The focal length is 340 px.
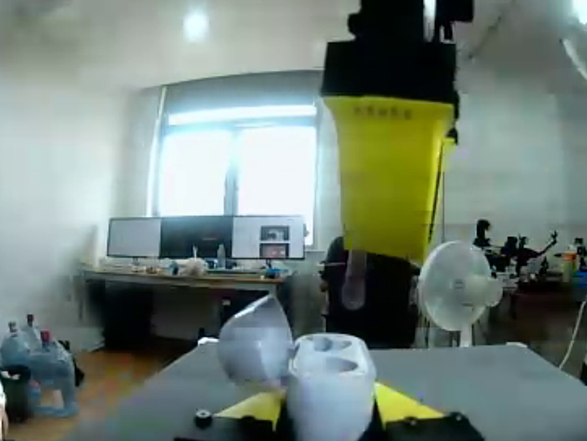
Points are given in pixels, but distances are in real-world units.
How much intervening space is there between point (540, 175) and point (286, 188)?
7.600 feet

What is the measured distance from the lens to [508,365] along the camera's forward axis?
0.466 meters

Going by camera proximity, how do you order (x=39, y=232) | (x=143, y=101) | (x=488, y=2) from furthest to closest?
(x=143, y=101)
(x=39, y=232)
(x=488, y=2)

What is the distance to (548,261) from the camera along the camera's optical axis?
78.09 inches

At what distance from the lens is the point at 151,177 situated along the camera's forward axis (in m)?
3.102

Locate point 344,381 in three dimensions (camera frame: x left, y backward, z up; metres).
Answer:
(-0.014, -0.087, -0.045)

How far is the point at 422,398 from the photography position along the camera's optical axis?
38.9 centimetres

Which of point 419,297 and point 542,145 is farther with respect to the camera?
point 542,145

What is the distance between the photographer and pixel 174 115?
322.1cm

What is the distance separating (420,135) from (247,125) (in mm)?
3173

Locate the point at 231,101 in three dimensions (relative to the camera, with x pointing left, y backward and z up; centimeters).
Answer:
(61.1, -310.9, 114.7)

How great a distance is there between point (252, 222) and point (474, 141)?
78.74 inches

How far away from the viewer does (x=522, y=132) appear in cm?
251.6

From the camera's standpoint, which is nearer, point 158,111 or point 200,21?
point 200,21

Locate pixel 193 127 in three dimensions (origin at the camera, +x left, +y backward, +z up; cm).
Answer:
(98.7, -318.5, 92.6)

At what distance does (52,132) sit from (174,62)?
4.002ft

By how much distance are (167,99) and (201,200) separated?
1169 mm

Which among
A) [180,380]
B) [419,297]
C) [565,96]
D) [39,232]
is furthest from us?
[565,96]

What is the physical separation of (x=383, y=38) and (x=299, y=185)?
291.8 cm

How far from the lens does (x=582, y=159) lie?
2.336m

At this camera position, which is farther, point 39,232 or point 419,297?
point 39,232

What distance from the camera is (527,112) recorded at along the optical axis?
2.503 meters

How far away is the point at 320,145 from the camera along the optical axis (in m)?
2.933
